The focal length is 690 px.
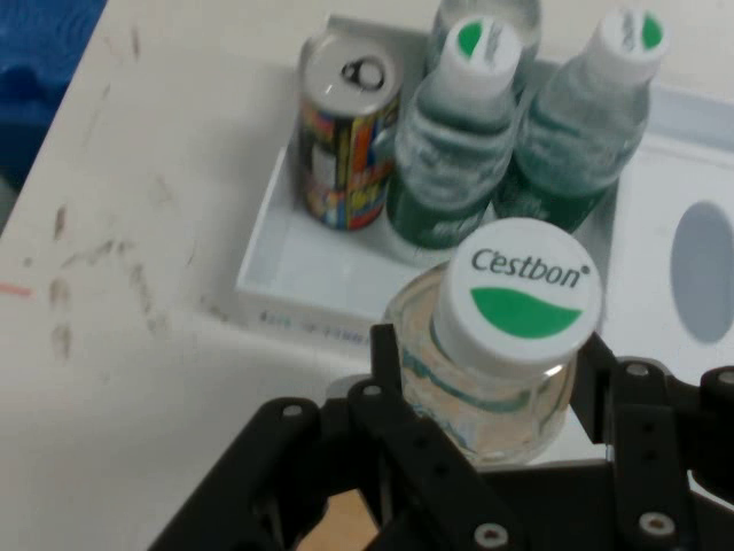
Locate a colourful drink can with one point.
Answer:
(345,126)

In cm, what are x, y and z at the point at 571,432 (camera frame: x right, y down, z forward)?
(12.6, 9.7, 43.1)

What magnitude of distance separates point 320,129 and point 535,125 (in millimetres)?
109

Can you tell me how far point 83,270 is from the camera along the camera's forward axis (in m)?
0.460

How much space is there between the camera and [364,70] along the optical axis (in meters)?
0.353

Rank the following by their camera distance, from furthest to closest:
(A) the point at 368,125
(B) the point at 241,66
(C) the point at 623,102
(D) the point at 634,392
(B) the point at 241,66, (A) the point at 368,125, (C) the point at 623,102, (D) the point at 634,392

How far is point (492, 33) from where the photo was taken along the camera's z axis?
12.05 inches

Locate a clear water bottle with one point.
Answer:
(506, 343)

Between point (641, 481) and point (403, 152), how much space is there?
0.276 m

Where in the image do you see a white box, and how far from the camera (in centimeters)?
[287,247], 46.9 centimeters

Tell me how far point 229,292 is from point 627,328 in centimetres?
26.3

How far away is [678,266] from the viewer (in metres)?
0.479

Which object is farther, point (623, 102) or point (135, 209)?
point (135, 209)

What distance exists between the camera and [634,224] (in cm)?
48.9

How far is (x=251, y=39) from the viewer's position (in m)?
0.543

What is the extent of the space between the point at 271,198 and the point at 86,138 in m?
0.188

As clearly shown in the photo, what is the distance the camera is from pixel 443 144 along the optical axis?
33.4cm

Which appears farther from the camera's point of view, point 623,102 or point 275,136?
point 275,136

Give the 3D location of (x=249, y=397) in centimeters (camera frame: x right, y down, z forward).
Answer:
(-7.3, 7.7, 43.2)

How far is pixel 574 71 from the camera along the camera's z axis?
0.322 metres
